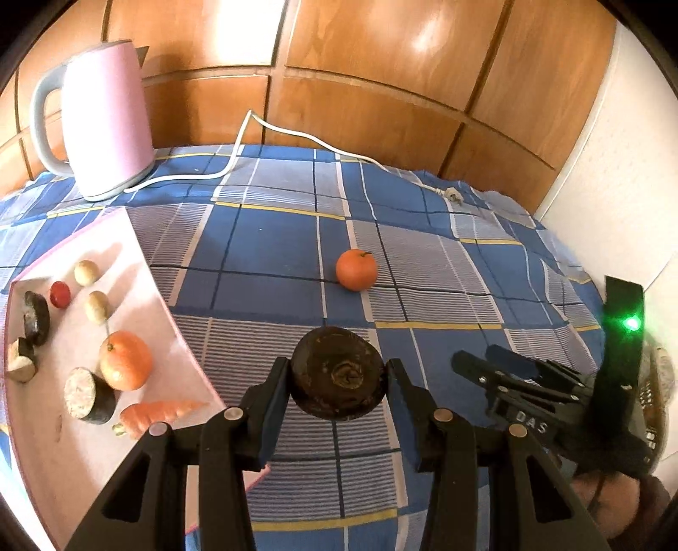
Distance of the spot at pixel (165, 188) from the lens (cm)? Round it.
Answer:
28 centimeters
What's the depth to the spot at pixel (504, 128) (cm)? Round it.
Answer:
41 centimeters
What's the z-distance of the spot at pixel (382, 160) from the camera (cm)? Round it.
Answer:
48 centimeters
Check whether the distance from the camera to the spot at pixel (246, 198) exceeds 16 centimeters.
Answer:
Yes
